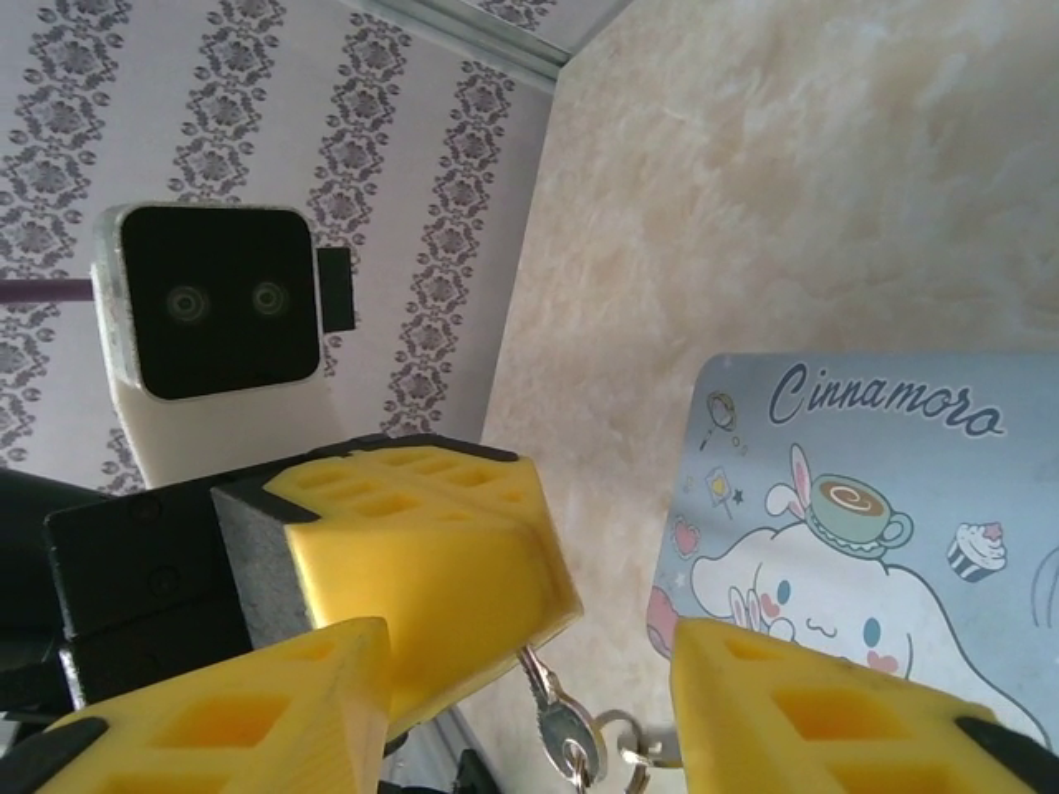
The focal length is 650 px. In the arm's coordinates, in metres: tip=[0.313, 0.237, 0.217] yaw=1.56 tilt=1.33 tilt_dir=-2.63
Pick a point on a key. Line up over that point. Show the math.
Key: at (568, 728)
Spot straight below the gripper: (534, 649)
Offset right in the image ≈ -0.011 m, ignoring height (the point only appears right of the landing spot because of the viewpoint)
Offset up in the image ≈ -0.009 m
Image right, in the arm's axes = (cos(yaw), sin(yaw)) = (cos(1.56), sin(1.56)) = (0.011, 1.000)
Image up, in the arm's axes = (-sin(yaw), cos(yaw)) = (-1.000, 0.011)
Move = offset right × image right + offset up × image up = -0.011 × (0.011, 1.000) + (-0.009) × (-1.000, 0.011) = (0.009, -0.011) m
Goal = tip + move = (0.313, 0.237) + (0.009, -0.011) = (0.322, 0.226) m
Distance to move = √(0.009² + (-0.011)²) = 0.014 m
Lined up before the move (within 0.02 m)? 0.014 < 0.02, so yes
